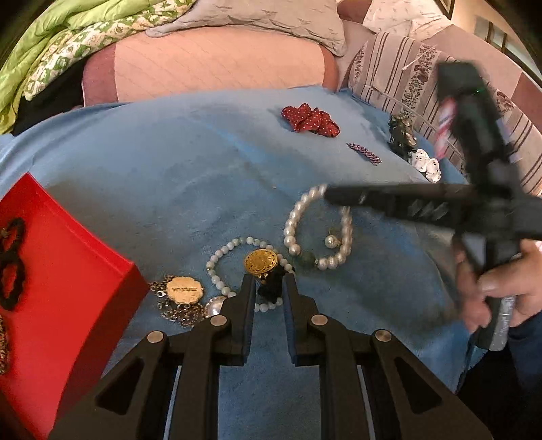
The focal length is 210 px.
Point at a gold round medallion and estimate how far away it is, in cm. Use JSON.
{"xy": [261, 261], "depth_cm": 14.6}
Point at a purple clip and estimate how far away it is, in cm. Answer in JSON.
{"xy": [365, 152], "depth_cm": 31.2}
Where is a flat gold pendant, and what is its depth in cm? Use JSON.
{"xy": [185, 290], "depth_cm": 12.4}
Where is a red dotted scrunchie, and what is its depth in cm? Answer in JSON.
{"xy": [310, 118], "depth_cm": 29.5}
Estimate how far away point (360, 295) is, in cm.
15.0
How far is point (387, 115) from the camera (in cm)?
53.1
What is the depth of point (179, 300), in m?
0.12
